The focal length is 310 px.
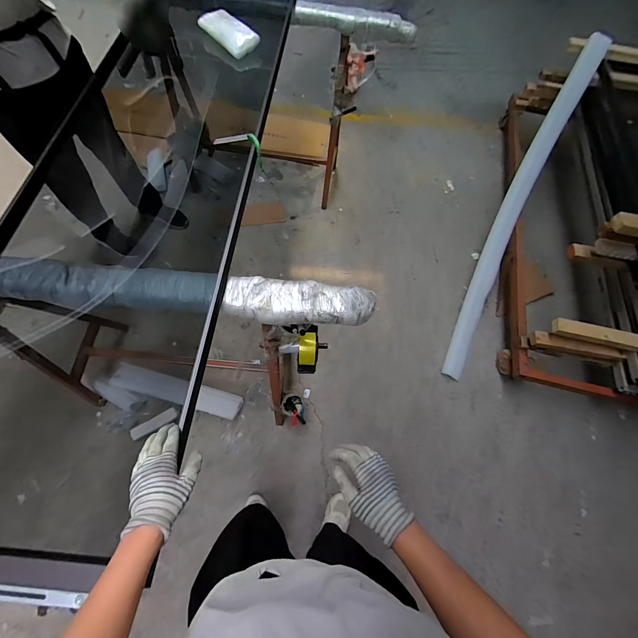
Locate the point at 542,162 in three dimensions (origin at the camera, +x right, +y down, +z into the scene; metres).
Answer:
(1.081, -0.756, 1.481)

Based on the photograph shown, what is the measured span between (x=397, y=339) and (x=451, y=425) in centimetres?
45.1

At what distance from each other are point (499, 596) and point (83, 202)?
91.28 inches

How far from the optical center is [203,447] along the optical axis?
1.315 metres

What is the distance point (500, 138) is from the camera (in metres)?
2.084

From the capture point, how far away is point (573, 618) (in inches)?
45.15

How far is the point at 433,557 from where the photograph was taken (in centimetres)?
40.3

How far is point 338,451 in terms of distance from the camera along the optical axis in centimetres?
49.7

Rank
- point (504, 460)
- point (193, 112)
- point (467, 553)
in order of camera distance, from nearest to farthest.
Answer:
point (467, 553) < point (504, 460) < point (193, 112)

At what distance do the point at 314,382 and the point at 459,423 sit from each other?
68.3 cm

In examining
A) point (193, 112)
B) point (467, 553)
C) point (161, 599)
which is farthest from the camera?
point (193, 112)

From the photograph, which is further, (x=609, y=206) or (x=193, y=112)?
(x=193, y=112)

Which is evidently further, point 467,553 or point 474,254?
point 474,254

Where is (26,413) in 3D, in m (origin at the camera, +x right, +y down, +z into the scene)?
(-1.231, 0.399, 1.291)

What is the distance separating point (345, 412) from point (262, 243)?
102.4 cm

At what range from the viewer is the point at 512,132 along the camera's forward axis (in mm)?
2013

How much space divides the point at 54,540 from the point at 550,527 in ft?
6.688

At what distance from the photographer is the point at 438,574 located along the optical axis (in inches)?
15.33

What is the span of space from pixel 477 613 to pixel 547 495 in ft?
4.369

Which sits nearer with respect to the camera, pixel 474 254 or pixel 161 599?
pixel 161 599

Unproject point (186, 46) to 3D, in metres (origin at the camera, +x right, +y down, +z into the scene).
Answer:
(-0.616, -1.264, 1.424)

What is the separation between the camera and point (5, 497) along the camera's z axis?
48.76 inches

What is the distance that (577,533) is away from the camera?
1297mm
